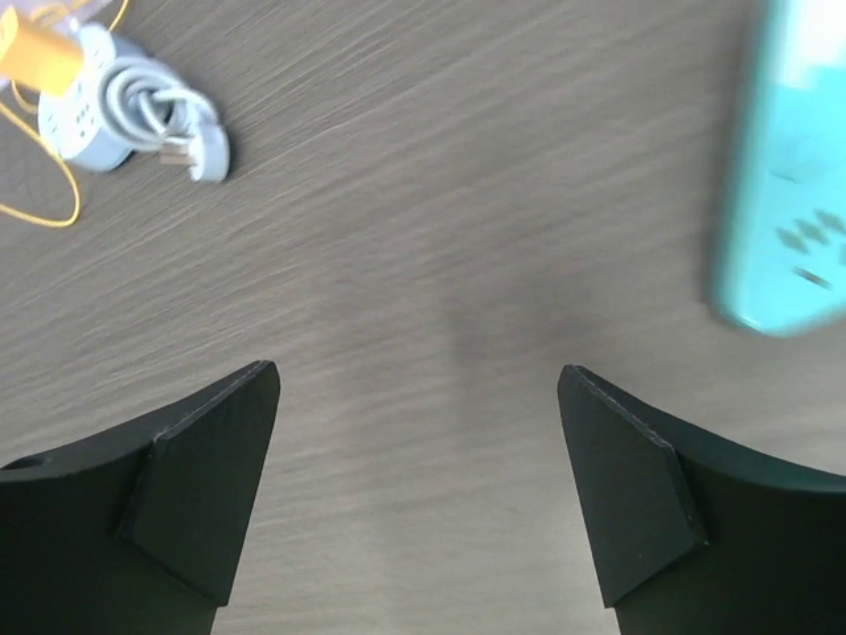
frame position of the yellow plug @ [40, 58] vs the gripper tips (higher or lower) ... higher
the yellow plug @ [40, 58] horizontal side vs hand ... left
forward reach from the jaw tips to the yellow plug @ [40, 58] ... 0.28 m
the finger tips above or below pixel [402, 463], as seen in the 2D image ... above
